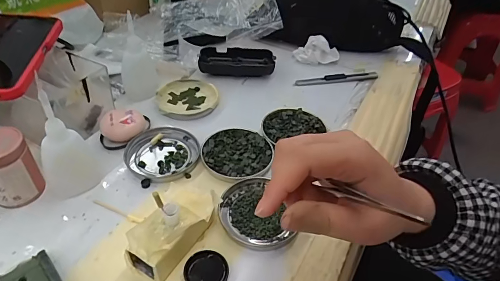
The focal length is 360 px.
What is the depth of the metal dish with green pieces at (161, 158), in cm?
39.3
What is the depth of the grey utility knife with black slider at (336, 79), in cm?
52.7
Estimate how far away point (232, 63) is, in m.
0.520
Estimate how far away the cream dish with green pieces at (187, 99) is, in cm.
47.2
